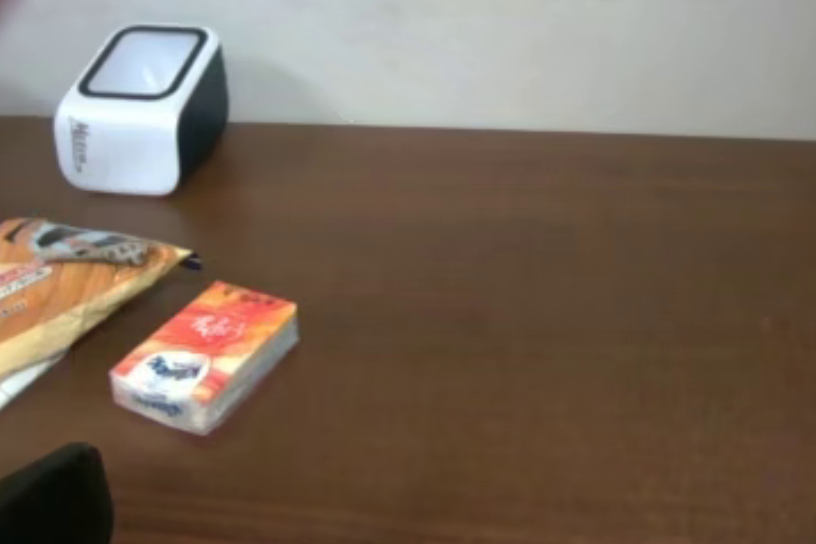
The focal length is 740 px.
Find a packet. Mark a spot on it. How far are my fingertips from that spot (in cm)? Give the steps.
Where the fingertips would meet: pixel (461, 484), depth ≈ 9.5 cm
Packet: pixel (200, 363), depth ≈ 32.9 cm
Forward = object depth - fingertip depth = 32.9 - 9.5 = 23.4 cm
Right of the fingertips ≈ -11.7 cm
Down from the fingertips ≈ 3.2 cm
Total distance = sqrt(forward^2 + right^2 + down^2) = sqrt(23.4^2 + (-11.7)^2 + 3.2^2) = 26.4 cm
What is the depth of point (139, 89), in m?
0.51
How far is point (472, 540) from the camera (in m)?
0.28
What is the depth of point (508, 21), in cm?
59.5
